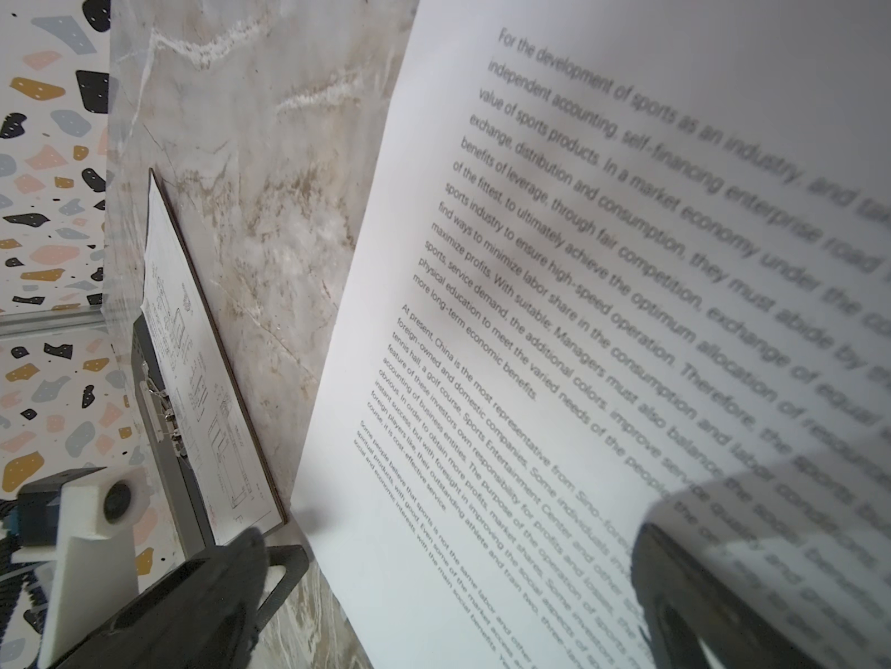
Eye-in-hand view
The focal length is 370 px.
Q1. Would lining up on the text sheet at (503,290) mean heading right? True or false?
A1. True.

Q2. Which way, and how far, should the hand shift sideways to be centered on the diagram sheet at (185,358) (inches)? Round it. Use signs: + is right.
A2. -10

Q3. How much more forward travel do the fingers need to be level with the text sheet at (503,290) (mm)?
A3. 42

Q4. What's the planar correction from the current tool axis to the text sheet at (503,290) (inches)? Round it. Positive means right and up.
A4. (1, 2)

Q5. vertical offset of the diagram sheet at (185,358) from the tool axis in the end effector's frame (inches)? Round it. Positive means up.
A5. -4

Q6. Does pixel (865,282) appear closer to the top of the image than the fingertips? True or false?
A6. True.

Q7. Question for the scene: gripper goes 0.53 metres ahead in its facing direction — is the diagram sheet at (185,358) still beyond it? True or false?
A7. False.

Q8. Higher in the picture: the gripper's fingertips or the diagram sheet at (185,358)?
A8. The diagram sheet at (185,358).

